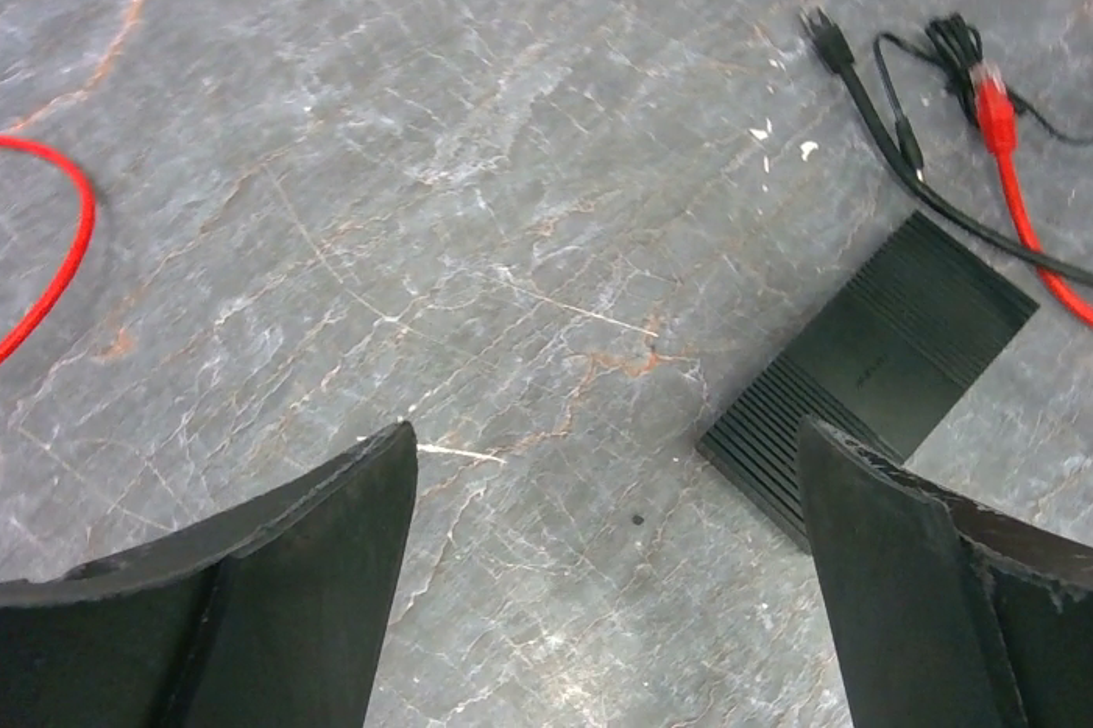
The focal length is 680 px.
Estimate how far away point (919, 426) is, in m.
0.27
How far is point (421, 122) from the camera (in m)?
0.35
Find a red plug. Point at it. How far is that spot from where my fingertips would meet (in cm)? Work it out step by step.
Where the fingertips would meet: pixel (608, 440), depth ≈ 14.9 cm
Red plug: pixel (993, 105), depth ≈ 30.7 cm
Ahead = object depth - fingertip depth = 30.7 - 14.9 = 15.8 cm
Right of the fingertips ≈ 17.5 cm
Down from the fingertips ≈ -13.4 cm
Distance = √(ahead² + right² + down²) = √(15.8² + 17.5² + (-13.4)²) = 27.1 cm
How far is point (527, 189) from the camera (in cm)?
33.5
